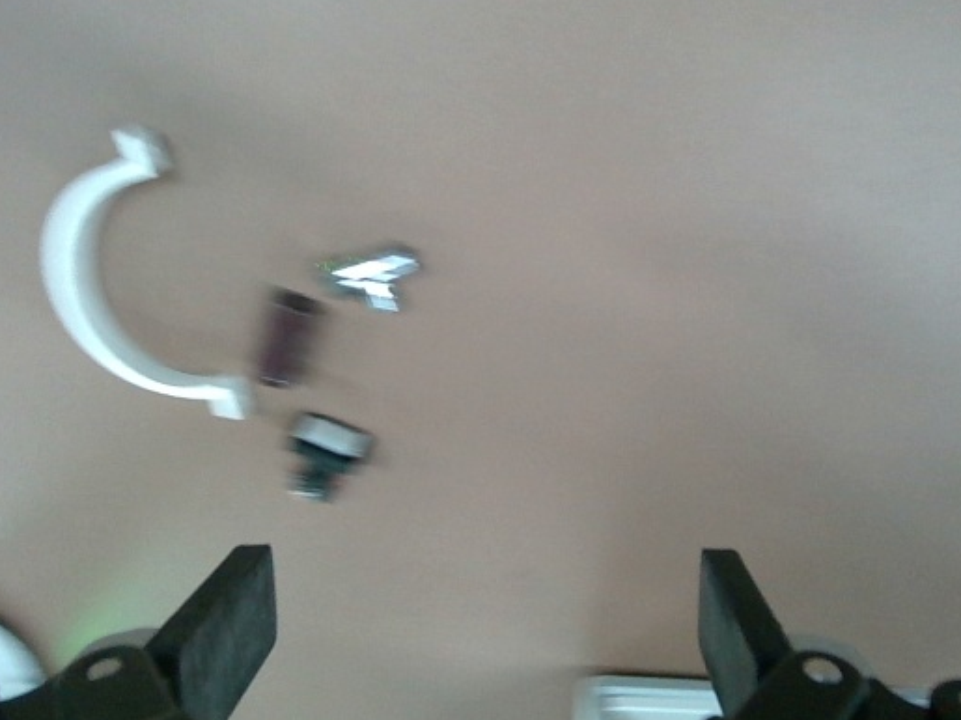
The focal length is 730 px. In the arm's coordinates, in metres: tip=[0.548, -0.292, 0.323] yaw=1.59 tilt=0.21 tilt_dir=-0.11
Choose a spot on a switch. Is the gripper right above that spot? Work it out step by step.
Switch: pixel (325, 443)
Going straight down, the gripper lands at: (529, 263)
Gap right in the image ≈ -0.145 m
Gap up in the image ≈ -0.123 m
Image right, in the arm's axes = (cos(yaw), sin(yaw)) = (cos(1.59), sin(1.59)) = (-0.019, 1.000)
Image up, in the arm's axes = (-sin(yaw), cos(yaw)) = (-1.000, -0.019)
Move = gap right × image right + gap up × image up = -0.145 × (-0.019, 1.000) + (-0.123) × (-1.000, -0.019) = (0.126, -0.143) m
New position = tip + move = (0.548, -0.292) + (0.126, -0.143) = (0.674, -0.435) m
Distance to move = √(0.126² + (-0.143)²) = 0.191 m
Lined up (within 0.02 m)? 0.191 ≥ 0.02, so no
